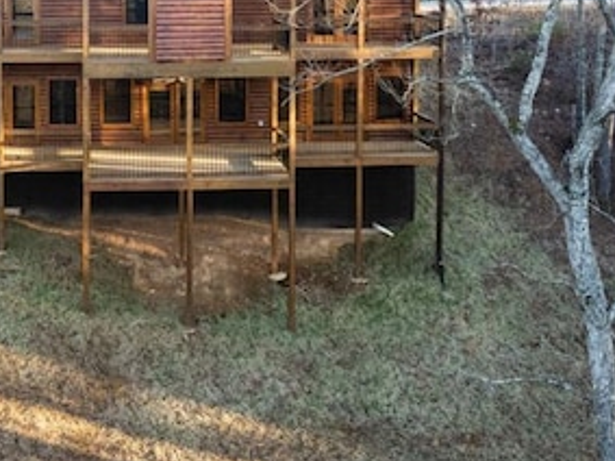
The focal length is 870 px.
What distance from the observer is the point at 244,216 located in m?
18.1

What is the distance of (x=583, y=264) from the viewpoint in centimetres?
987

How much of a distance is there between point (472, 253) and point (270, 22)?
20.4 feet

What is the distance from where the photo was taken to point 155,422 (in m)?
12.9

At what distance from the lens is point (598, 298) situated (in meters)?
9.87

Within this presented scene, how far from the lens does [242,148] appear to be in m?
17.9

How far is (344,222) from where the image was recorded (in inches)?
732

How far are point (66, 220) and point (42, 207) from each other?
69 cm

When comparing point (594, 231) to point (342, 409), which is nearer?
point (342, 409)

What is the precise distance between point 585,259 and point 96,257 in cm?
929

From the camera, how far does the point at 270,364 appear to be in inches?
578

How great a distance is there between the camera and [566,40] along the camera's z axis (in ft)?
84.5

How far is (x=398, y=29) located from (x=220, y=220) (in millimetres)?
5579

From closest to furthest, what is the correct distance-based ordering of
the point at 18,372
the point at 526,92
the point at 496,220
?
the point at 526,92, the point at 18,372, the point at 496,220

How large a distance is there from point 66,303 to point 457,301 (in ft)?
23.7

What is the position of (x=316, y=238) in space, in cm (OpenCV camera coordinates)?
(14, 15, 1790)

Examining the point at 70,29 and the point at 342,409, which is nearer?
the point at 342,409

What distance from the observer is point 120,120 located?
17.9m

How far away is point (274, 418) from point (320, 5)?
9.34m

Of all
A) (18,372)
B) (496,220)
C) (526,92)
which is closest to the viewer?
(526,92)

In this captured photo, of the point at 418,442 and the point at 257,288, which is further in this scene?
the point at 257,288

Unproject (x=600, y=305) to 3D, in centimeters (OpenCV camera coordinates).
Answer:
(304, 78, 988)

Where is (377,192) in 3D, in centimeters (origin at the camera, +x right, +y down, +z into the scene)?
(140, -81, 1868)
